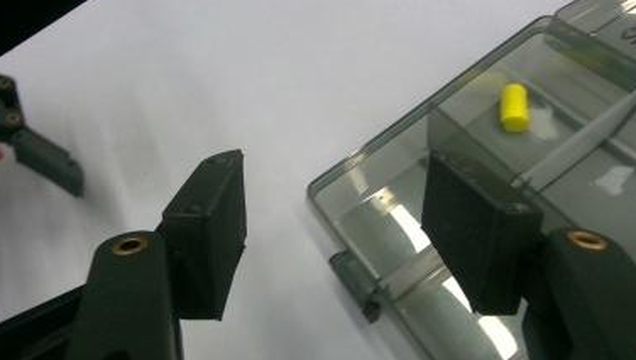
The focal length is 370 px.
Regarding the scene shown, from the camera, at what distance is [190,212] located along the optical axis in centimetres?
7.3

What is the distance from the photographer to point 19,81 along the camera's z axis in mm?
316

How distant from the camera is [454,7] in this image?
0.230 m

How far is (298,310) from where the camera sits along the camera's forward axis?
17.0cm

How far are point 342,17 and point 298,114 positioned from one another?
0.265 ft

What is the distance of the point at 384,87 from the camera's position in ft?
0.709

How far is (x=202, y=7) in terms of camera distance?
29.7 cm

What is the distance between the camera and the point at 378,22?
0.240 meters

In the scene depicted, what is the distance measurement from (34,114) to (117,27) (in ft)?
0.325

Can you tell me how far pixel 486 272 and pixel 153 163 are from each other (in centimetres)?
21.3

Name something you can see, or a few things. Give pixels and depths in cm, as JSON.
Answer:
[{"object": "black latch", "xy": [357, 279], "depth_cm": 13.5}, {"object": "box", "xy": [389, 218], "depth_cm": 17.9}]

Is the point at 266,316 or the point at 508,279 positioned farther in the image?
the point at 266,316

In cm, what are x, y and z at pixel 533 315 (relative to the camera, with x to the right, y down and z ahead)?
(4.1, 2.6, 7.0)

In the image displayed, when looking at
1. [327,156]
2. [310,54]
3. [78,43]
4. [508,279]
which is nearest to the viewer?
[508,279]

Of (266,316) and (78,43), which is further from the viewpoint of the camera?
(78,43)

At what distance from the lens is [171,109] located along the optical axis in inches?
9.89

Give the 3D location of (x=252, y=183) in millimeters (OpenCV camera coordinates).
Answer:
(-37, 2, 208)

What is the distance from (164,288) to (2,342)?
0.097 feet
